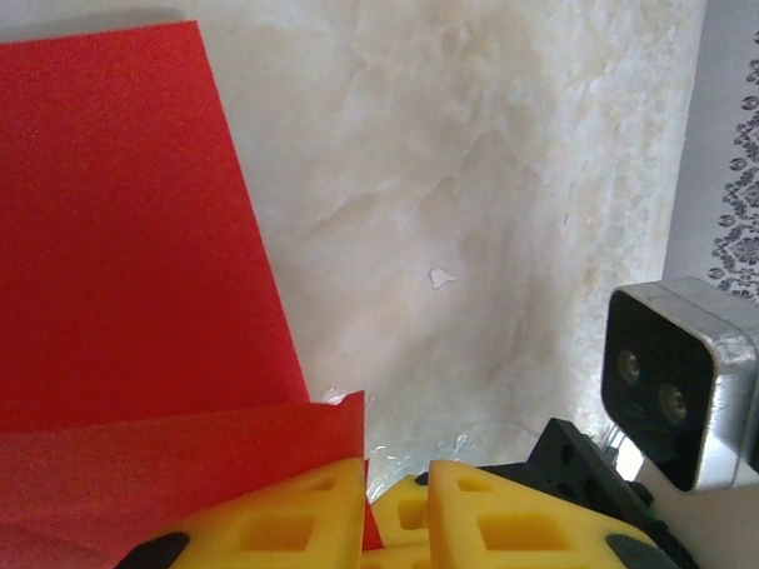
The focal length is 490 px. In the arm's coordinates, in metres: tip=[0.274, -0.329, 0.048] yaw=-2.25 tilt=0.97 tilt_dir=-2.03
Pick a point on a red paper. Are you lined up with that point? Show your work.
Red paper: pixel (143, 313)
Going straight down, the gripper lands at: (278, 431)
Offset right in the picture ≈ -0.027 m
Offset up in the picture ≈ 0.035 m
Picture right, in the arm's axes = (cos(yaw), sin(yaw)) = (cos(-2.25), sin(-2.25)) = (-0.628, -0.778)
Picture up, in the arm's axes = (-sin(yaw), cos(yaw)) = (0.778, -0.628)
Move = offset right · picture right + offset up · picture up = -0.027 · (-0.628, -0.778) + 0.035 · (0.778, -0.628) = (0.044, -0.001) m
Goal = tip + move = (0.274, -0.329) + (0.044, -0.001) = (0.318, -0.330) m
Length of the move = √(0.044² + (-0.001)²) = 0.044 m
Lined up (within 0.02 m)? 0.044 ≥ 0.02, so no
